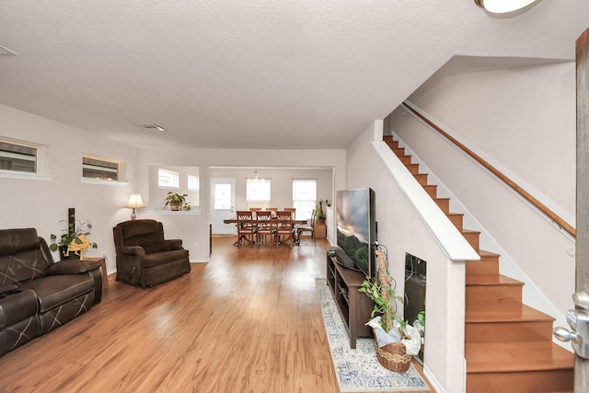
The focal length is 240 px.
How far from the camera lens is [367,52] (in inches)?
62.9

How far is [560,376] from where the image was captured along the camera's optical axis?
1545 mm

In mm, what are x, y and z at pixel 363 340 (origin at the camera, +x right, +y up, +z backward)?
(653, -1358, -2283)

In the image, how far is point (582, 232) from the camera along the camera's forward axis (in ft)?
2.38

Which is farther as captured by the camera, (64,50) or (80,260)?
(80,260)

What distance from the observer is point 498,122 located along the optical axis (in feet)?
7.45

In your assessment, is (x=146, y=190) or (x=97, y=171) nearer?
(x=97, y=171)

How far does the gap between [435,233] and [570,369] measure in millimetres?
1153

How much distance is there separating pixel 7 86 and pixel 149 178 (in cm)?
283

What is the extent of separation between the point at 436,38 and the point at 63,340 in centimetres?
382

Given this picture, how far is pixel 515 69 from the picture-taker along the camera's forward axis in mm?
2094

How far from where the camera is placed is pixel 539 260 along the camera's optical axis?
1890mm

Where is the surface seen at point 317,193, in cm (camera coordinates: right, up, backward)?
(81, 10, -868)

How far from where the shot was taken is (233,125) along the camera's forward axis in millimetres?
3346

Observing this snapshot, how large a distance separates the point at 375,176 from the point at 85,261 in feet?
11.8

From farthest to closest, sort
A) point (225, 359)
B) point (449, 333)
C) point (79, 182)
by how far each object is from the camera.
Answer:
point (79, 182), point (225, 359), point (449, 333)

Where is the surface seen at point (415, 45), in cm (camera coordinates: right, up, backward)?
(76, 95, -153)

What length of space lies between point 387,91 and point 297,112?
1.01 metres

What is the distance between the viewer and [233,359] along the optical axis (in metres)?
2.01

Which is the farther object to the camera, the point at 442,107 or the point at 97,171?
the point at 97,171

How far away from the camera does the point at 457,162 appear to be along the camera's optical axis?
274 cm

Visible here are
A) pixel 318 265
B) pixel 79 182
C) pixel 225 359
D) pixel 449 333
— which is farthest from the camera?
pixel 318 265

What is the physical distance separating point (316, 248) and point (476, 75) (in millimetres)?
4965
